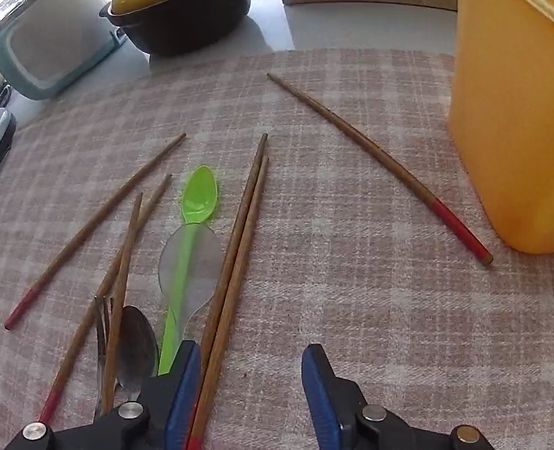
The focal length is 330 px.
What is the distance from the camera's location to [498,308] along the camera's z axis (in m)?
0.15

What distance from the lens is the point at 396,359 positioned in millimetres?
146

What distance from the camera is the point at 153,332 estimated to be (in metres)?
0.17

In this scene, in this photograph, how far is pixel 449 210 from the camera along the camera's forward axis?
0.17 meters

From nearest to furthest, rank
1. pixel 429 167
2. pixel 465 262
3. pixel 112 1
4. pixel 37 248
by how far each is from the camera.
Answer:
pixel 465 262, pixel 429 167, pixel 37 248, pixel 112 1

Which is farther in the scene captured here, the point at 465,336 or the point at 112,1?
the point at 112,1

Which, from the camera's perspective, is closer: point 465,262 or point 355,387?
point 355,387

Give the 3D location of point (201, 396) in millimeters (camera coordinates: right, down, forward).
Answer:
(-39, 89, 150)

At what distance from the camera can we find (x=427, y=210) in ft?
0.59

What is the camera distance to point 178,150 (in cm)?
24.2

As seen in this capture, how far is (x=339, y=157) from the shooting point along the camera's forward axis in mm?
210

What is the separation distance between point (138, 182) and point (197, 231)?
81 mm

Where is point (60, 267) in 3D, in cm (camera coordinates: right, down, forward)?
(-16.9, 2.9, 21.3)

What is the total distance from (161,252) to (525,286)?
8.88 inches

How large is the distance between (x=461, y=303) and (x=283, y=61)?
0.24 m

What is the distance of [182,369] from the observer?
90mm

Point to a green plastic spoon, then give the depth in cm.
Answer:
[191,235], 19.4 cm

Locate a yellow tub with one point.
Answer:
[552, 107]

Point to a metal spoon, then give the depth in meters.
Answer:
(136, 346), 0.162 meters

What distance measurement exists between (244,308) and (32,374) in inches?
6.99

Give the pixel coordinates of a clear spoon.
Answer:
(204, 267)
